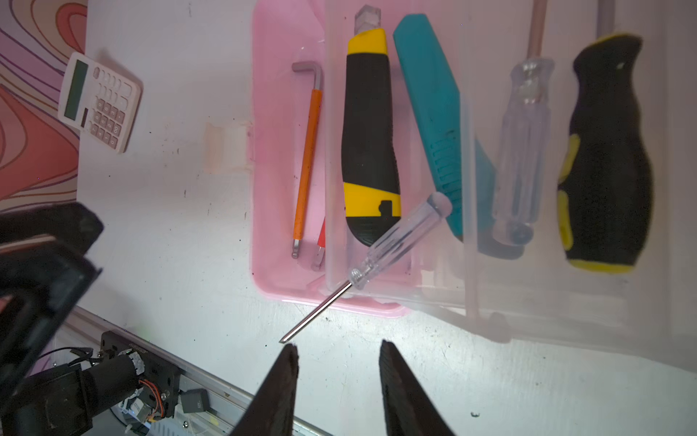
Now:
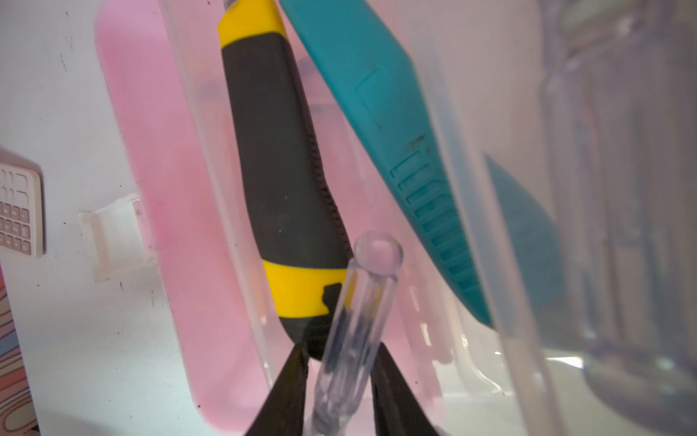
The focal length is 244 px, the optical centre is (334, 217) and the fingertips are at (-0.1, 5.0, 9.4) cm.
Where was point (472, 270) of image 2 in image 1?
[459, 202]
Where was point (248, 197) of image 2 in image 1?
[343, 142]
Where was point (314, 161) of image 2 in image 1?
[390, 131]
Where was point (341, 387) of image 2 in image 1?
[380, 255]
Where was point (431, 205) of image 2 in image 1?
[447, 167]
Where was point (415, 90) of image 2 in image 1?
[455, 106]
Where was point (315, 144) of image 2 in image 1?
[391, 122]
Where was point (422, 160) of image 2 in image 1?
[449, 143]
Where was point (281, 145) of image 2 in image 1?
[374, 117]
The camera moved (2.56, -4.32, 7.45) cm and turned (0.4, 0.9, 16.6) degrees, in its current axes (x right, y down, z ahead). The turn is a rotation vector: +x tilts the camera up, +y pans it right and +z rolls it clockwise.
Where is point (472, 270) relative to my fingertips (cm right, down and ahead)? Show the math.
Match in image 1: (459, 202)
Lens distortion: small
Corrected for the turn = (459, 202) rotated by (-0.4, -0.9, -16.6) degrees = (445, 170)
Parallax in y = 170 - 270 = -100 px
Pixels from centre = 170 - 217 = -47 px
Depth = (focal length * move down - pixels from centre * move ahead) / parallax = (244 * (-4.32) - (-47) * 7.45) / (-100) = (-1054.08 - (-350.15)) / (-100) = -703.93 / (-100) = 7.0 cm
Right of the camera = (x - centre x) * depth / focal length = (472 - 334) * 7.0 / 244 = 4.0 cm
Down from the camera = (y - centre y) * depth / focal length = (270 - 217) * 7.0 / 244 = 1.5 cm
From the fingertips = (right, down, depth) - fingertips = (4.0, 1.5, 7.0) - (-0.1, 5.0, 9.4) = (4.1, -3.5, -2.4) cm
If I closed now, would that point be between the fingertips? no
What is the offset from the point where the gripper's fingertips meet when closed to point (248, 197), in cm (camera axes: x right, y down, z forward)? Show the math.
Match in image 1: (343, 142)
Lens distortion: small
Corrected for the turn = (343, 142) rotated by (-0.4, -0.9, -16.6) degrees = (318, 145)
Parallax in x = 318 - 248 = 70 px
Pixels from centre = 318 - 334 = -16 px
Depth = (focal length * move right - pixels from centre * move ahead) / parallax = (244 * 2.56 - (-16) * 7.45) / 70 = (624.64 - (-119.2)) / 70 = 743.84 / 70 = 10.6 cm
Right of the camera = (x - centre x) * depth / focal length = (248 - 334) * 10.6 / 244 = -3.7 cm
Down from the camera = (y - centre y) * depth / focal length = (197 - 217) * 10.6 / 244 = -0.9 cm
From the fingertips = (right, down, depth) - fingertips = (-3.7, -0.9, 10.6) - (-0.1, 5.0, 9.4) = (-3.6, -5.9, 1.2) cm
If I closed now, would that point be between the fingertips? no
